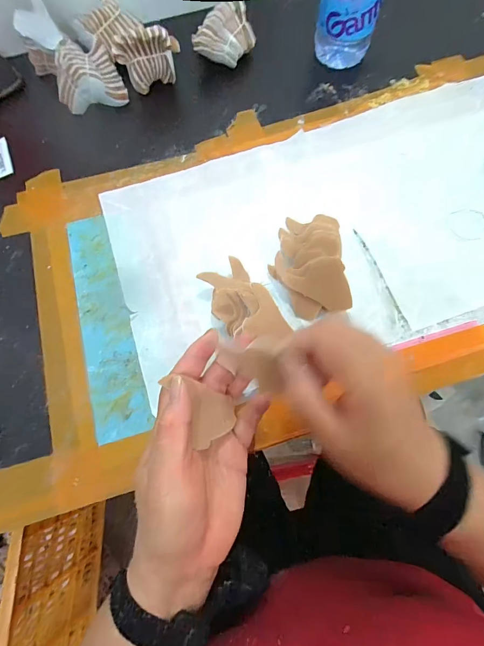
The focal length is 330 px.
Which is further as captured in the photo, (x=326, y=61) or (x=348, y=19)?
(x=326, y=61)

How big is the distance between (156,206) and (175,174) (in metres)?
0.049

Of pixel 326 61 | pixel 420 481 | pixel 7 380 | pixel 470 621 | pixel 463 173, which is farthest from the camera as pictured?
pixel 326 61

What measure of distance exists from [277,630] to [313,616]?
0.026m

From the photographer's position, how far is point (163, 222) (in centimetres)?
37.8

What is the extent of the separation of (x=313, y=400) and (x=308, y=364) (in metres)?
0.024

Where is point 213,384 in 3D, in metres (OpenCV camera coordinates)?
(-0.022, 0.048, 0.256)

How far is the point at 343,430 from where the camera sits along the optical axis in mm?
201

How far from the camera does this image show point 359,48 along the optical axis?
0.424 m

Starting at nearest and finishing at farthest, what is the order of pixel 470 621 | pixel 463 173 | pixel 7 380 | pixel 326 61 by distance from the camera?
pixel 470 621 < pixel 7 380 < pixel 463 173 < pixel 326 61

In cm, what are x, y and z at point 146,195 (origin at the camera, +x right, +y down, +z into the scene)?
(-11.3, -15.0, 38.9)

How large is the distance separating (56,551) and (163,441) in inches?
22.12

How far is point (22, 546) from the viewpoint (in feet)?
1.554

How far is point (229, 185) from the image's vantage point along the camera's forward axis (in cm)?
39.0

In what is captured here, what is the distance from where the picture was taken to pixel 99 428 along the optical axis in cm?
31.1

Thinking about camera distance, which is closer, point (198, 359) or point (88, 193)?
point (198, 359)

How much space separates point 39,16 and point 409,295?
0.542 meters

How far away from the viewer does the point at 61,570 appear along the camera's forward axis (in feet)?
1.905

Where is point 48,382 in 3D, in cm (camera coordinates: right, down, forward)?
(-19.2, 5.8, 32.8)

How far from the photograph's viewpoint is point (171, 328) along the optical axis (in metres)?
0.339

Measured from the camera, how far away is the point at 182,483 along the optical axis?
20.7cm

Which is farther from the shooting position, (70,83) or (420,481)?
(70,83)

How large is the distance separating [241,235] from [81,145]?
0.835 feet
